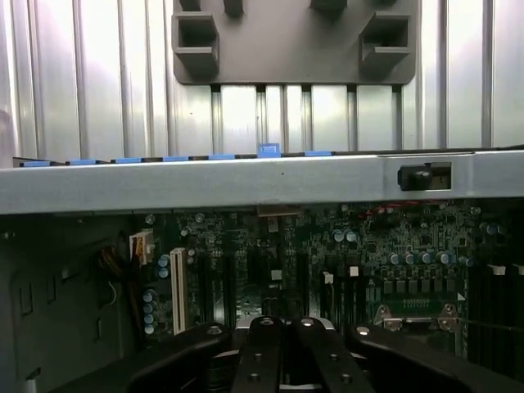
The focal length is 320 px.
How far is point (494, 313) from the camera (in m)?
0.271
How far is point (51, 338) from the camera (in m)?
0.171
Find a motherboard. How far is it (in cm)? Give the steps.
Pixel: (388, 265)
Edge pixels: (142, 282), (467, 278)
Size in the image = sqrt((467 - 142)^2 + (282 - 278)^2) = 325 px
Physical size ≈ 27.9 cm
Distance from the camera = focal length * physical size / size in the image = 320 * 27.9 / 325 = 27.5 cm
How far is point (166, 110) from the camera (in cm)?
29.2
